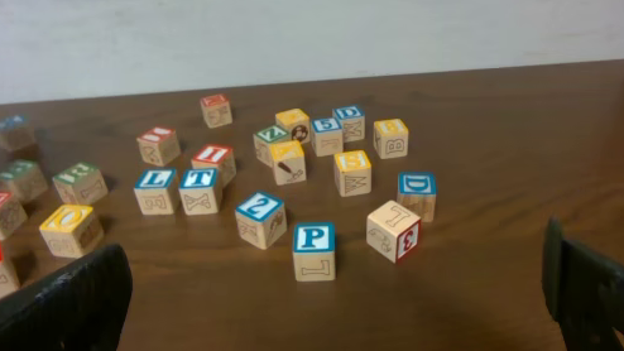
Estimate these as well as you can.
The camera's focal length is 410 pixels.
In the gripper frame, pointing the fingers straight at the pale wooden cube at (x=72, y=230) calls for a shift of 20cm left and 13cm down.
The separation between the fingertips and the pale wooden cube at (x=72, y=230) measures 30cm.
